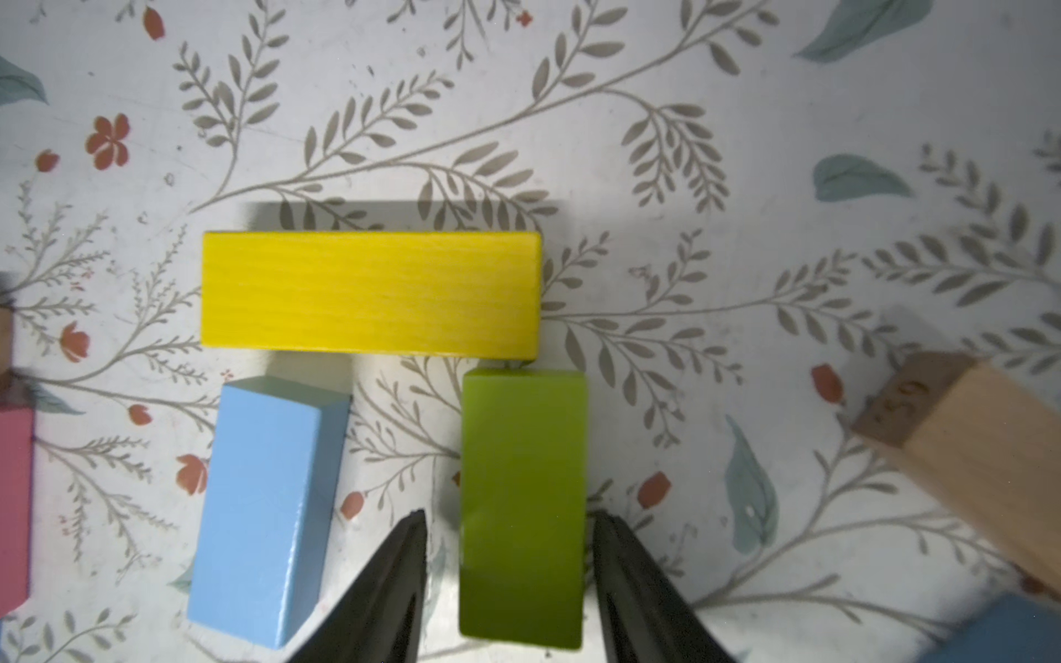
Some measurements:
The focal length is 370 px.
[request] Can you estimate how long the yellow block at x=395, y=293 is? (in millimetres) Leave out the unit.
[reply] 89
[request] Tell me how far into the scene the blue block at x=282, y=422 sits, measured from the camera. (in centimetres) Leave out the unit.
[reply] 9
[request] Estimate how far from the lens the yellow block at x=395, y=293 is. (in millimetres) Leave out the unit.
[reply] 92
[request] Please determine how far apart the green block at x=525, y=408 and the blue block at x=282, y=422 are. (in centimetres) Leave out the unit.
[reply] 6
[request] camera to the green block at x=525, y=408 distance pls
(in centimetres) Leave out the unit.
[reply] 9
